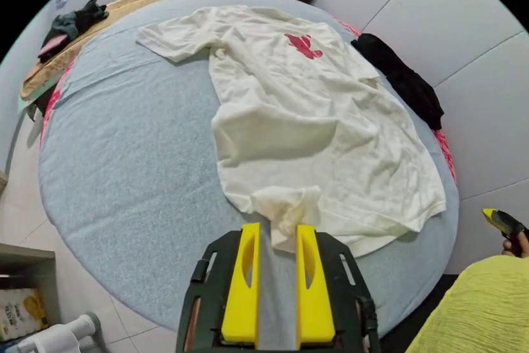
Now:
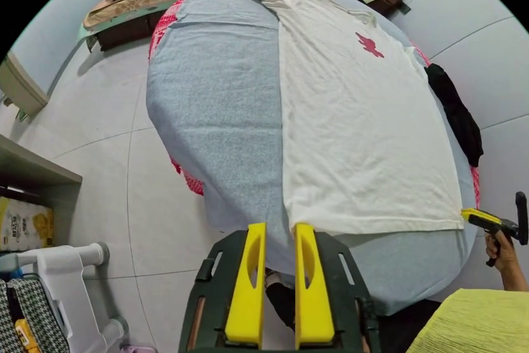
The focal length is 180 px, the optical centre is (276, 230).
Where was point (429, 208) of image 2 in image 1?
[393, 209]
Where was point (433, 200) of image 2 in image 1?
[396, 196]
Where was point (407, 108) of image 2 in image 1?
[337, 92]
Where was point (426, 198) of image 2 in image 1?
[385, 198]
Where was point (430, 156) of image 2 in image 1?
[381, 141]
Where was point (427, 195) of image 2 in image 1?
[387, 193]
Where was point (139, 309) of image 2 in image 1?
out of view
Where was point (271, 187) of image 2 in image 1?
[157, 277]
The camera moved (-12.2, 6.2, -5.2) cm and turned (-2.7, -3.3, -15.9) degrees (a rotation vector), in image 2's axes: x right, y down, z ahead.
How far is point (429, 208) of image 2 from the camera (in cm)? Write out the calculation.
Same point in image 1: (393, 209)
Lens distortion: too large to triangulate
Depth ~ 33.4 cm
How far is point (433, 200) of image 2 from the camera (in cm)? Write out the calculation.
Same point in image 1: (396, 196)
Lens distortion: too large to triangulate
Depth ~ 34.3 cm
